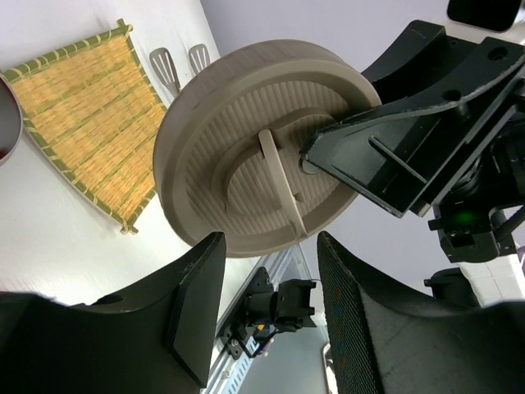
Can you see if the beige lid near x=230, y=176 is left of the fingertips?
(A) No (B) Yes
B
